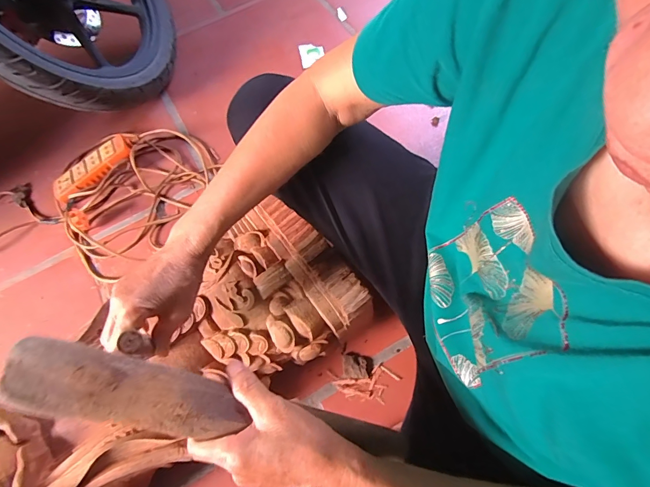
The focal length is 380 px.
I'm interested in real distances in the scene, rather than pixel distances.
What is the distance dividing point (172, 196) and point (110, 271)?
0.656 feet

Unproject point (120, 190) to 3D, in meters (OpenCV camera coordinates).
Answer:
(-0.449, -0.117, 0.843)

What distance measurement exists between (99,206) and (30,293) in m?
0.217

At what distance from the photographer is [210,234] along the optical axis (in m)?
0.391

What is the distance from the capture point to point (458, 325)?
1.153ft

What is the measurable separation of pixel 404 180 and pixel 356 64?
0.169 m

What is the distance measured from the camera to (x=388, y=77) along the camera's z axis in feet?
0.995

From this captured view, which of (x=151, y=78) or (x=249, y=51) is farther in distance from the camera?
(x=249, y=51)

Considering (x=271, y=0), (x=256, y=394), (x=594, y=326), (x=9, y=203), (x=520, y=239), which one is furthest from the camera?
(x=271, y=0)

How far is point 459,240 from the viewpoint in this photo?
0.360 m

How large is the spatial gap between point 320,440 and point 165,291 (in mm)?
203

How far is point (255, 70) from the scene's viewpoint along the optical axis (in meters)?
1.010

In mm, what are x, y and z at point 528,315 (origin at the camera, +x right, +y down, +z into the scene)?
(143, 51, 265)

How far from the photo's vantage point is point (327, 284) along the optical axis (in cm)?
50.2

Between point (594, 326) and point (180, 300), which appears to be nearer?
point (594, 326)

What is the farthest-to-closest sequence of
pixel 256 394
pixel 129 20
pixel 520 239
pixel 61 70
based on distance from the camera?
1. pixel 129 20
2. pixel 61 70
3. pixel 256 394
4. pixel 520 239

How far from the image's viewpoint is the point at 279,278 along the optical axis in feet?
1.670

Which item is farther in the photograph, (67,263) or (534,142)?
(67,263)

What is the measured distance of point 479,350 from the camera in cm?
29.1

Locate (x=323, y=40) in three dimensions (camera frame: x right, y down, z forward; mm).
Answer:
(-2, -547, 1030)

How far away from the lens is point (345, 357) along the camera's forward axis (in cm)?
65.5

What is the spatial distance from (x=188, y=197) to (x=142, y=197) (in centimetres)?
11.0

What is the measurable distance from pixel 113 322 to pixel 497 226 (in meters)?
0.352
